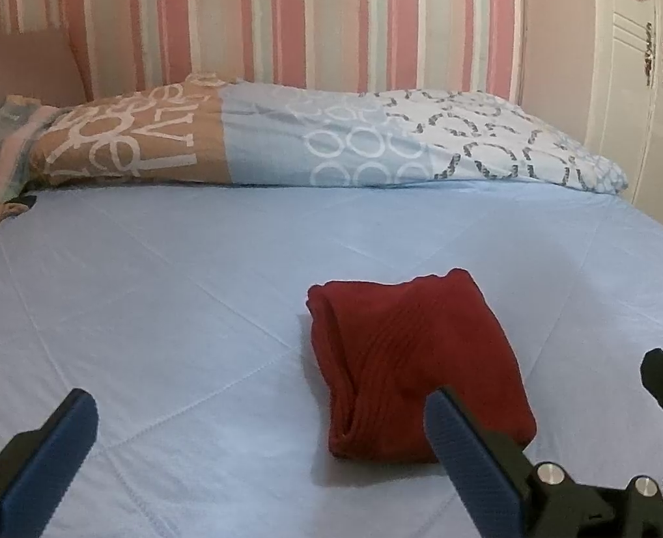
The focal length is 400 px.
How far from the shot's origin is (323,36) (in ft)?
5.284

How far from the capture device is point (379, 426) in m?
0.324

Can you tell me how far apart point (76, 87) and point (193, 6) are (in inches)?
26.85

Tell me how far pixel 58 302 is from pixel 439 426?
588 millimetres

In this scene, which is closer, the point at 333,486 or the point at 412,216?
the point at 333,486

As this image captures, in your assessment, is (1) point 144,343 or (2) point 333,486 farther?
(1) point 144,343

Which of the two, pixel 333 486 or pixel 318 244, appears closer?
pixel 333 486

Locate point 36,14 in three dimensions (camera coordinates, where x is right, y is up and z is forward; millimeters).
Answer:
(-1304, 1230, 1208)

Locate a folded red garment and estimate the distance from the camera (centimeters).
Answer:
(421, 358), 38.0 centimeters

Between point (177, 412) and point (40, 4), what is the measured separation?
2.041m

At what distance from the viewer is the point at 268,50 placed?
63.86 inches

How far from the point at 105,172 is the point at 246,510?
36.28 inches

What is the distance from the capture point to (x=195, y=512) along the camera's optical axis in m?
0.279

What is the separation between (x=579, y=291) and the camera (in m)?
0.623

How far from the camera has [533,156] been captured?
1.025 m

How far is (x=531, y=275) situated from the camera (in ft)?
2.160

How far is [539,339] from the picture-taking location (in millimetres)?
514

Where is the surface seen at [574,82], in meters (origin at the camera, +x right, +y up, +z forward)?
(1.068, 0.766, 1.334)

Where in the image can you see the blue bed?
(161, 313)
